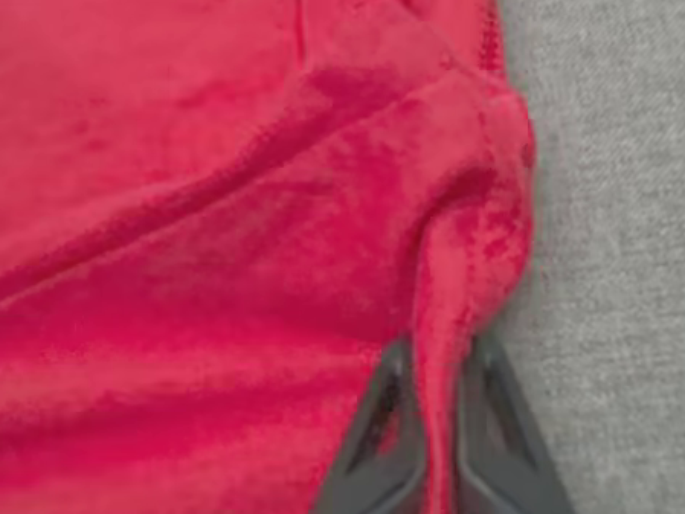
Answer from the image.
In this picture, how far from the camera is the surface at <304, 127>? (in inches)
4.6 in.

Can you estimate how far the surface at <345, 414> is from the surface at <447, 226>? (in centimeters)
3.0 cm.

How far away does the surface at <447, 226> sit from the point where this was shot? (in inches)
4.1 in.

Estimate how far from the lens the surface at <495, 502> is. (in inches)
2.8 in.

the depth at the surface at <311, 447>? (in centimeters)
10.4 cm.

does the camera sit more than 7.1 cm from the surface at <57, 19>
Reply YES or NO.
YES.

